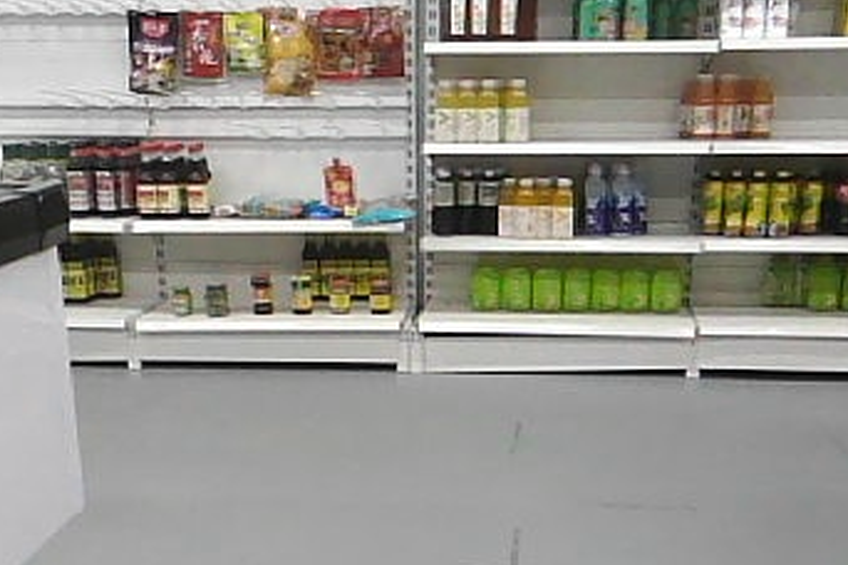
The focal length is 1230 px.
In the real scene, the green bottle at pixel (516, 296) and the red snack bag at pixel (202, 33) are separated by 135.2 cm, point to point.
